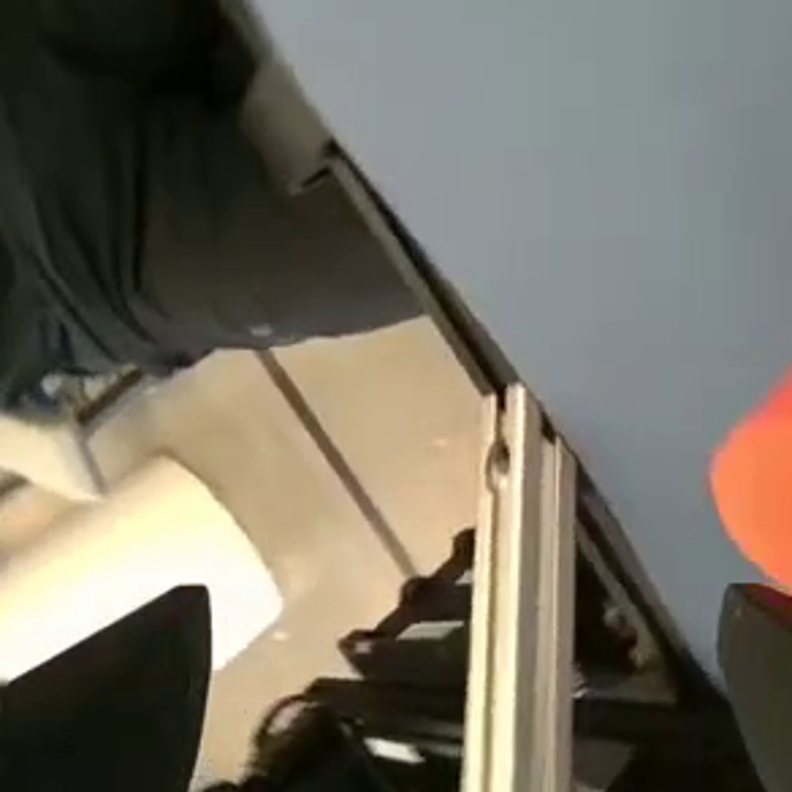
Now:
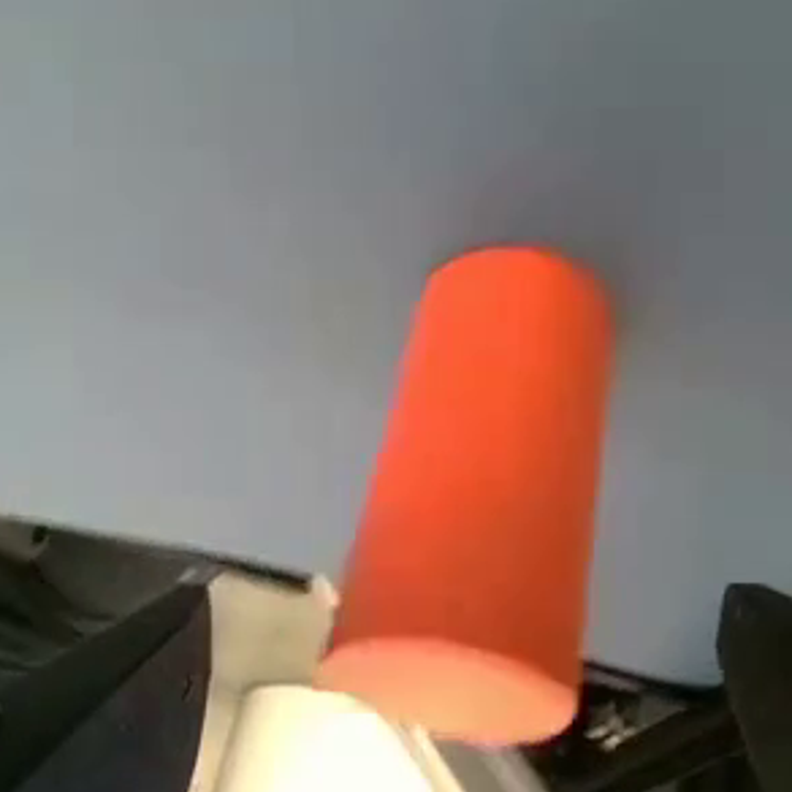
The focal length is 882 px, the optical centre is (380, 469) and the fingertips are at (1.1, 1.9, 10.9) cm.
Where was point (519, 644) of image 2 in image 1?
out of view
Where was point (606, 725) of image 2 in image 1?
[639, 648]
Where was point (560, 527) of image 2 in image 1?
out of view
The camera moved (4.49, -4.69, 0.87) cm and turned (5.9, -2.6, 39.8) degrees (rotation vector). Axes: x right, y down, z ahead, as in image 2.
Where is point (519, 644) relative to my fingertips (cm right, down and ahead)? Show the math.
Same point in image 1: out of view, so can't triangulate
Estimated depth ≈ 9.2 cm
Right of the camera = (x − centre x) × depth ÷ focal length = (519 − 380) × 9.2 ÷ 882 = 1.4 cm
Down from the camera = (y − centre y) × depth ÷ focal length = (644 − 469) × 9.2 ÷ 882 = 1.8 cm
From the fingertips = (right, down, depth) − fingertips = (1.4, 1.8, 9.2) − (1.1, 1.9, 10.9) = (0.3, -0.1, -1.7) cm
Is that point where the fingertips would close? yes
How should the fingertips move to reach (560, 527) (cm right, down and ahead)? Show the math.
Same point in image 1: out of view, so can't triangulate
Estimated depth ≈ 10.3 cm
Right of the camera = (x − centre x) × depth ÷ focal length = (560 − 380) × 10.3 ÷ 882 = 2.1 cm
Down from the camera = (y − centre y) × depth ÷ focal length = (527 − 469) × 10.3 ÷ 882 = 0.7 cm
From the fingertips = (right, down, depth) − fingertips = (2.1, 0.7, 10.3) − (1.1, 1.9, 10.9) = (1.0, -1.2, -0.6) cm
Is that point where the fingertips would close? maybe
